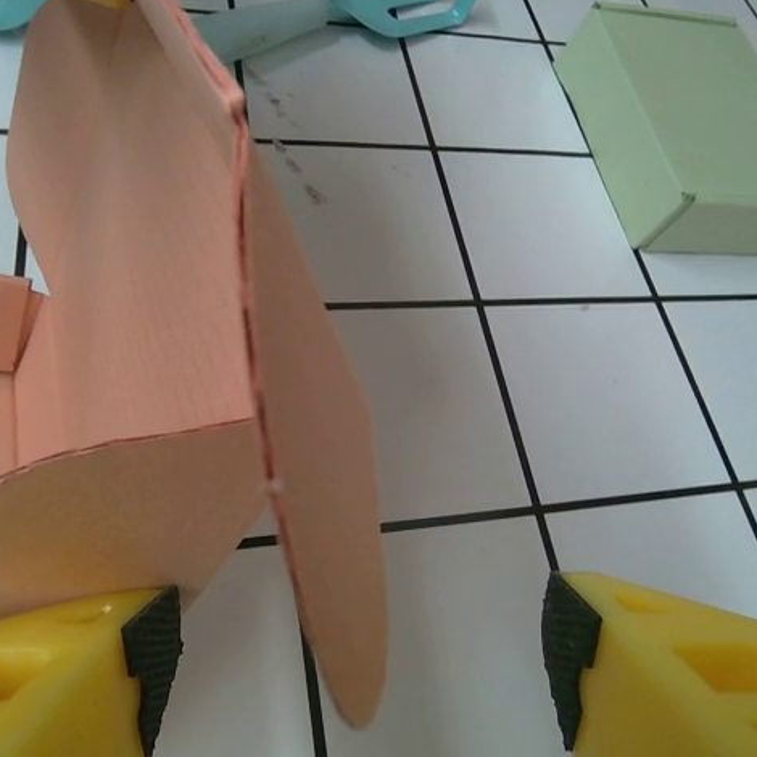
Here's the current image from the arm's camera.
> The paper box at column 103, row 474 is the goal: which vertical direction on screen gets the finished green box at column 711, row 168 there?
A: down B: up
A: down
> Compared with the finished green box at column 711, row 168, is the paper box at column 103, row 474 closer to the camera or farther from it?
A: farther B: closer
B: closer
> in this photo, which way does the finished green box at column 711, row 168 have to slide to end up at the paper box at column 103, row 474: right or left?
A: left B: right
A: left
